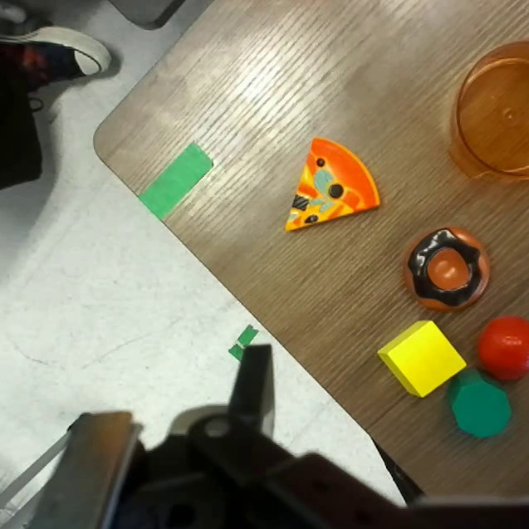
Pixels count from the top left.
Estimate the camera's range to the red ball.
=> 0.410 m
How much distance lies between the yellow block at pixel (422, 360) and the red ball at pixel (511, 350), point to point?
=> 0.060 m
In this image, is the yellow block at pixel (422, 360) narrower than 0.02 m?
=> no
Is the green block at pixel (477, 397) more than 0.09 m in width?
=> no
